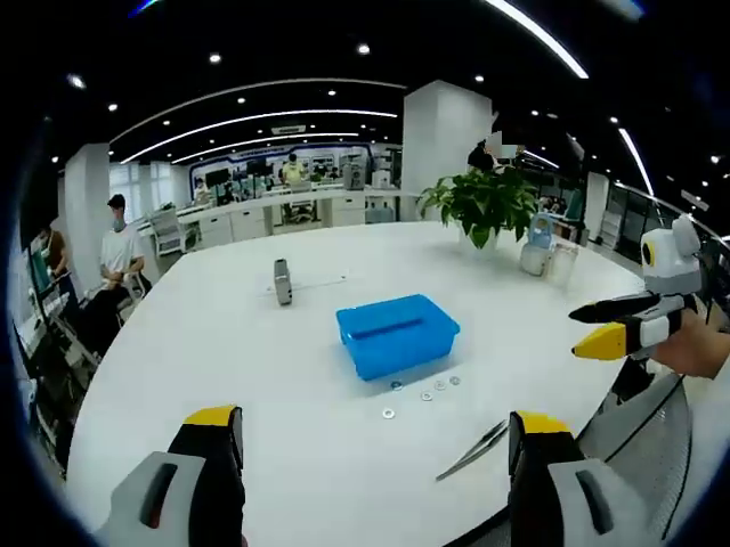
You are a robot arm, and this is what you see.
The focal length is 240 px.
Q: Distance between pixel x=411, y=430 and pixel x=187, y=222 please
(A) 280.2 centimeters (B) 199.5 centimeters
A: (A) 280.2 centimeters
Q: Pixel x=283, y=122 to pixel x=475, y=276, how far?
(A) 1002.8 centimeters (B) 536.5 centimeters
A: (B) 536.5 centimeters
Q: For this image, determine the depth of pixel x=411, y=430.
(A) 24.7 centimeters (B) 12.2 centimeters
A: (A) 24.7 centimeters
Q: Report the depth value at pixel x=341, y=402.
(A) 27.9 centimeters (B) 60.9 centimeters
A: (A) 27.9 centimeters
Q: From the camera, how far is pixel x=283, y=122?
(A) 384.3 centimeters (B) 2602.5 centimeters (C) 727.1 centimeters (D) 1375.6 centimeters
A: (A) 384.3 centimeters
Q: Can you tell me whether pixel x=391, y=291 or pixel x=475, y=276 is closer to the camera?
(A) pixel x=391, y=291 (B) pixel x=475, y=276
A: (A) pixel x=391, y=291
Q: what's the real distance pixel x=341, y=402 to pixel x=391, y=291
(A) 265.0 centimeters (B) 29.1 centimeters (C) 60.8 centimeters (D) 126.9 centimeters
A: (B) 29.1 centimeters
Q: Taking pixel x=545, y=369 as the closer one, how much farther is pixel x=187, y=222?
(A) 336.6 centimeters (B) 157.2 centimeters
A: (B) 157.2 centimeters
